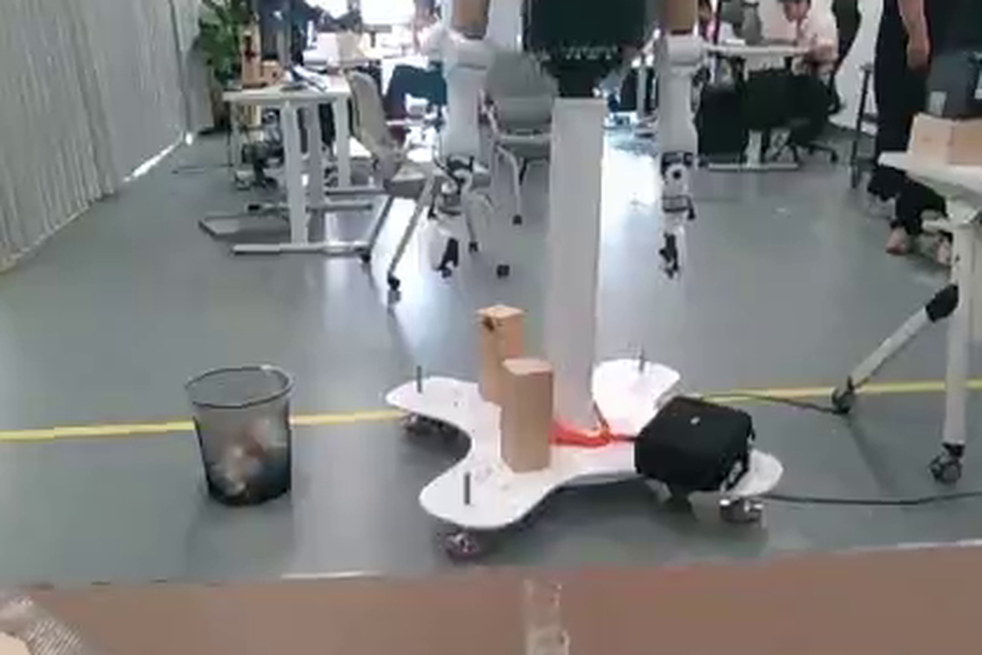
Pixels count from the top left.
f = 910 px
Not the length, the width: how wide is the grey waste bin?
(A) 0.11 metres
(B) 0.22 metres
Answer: B
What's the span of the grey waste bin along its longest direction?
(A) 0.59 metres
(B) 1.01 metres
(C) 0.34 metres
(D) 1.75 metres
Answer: C
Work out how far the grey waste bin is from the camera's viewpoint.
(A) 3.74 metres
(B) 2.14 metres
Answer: B
